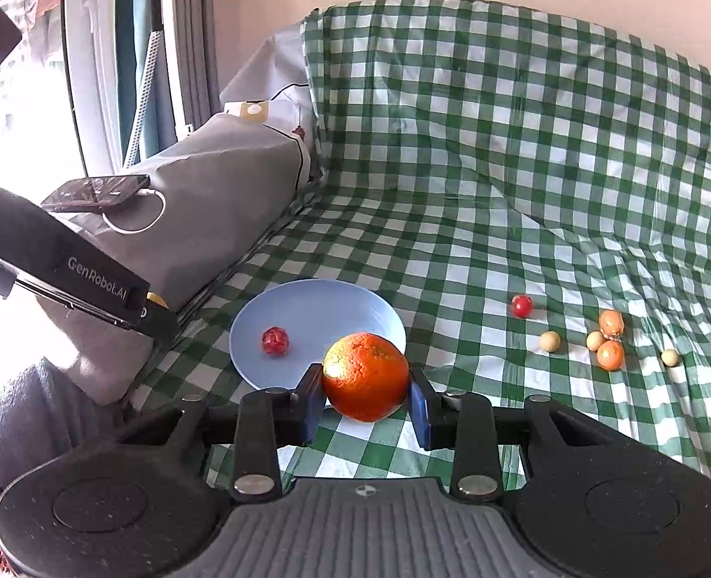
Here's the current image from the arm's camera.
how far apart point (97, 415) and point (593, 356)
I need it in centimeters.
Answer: 58.0
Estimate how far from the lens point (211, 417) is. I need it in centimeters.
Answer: 8.6
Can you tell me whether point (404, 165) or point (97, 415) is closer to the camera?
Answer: point (97, 415)
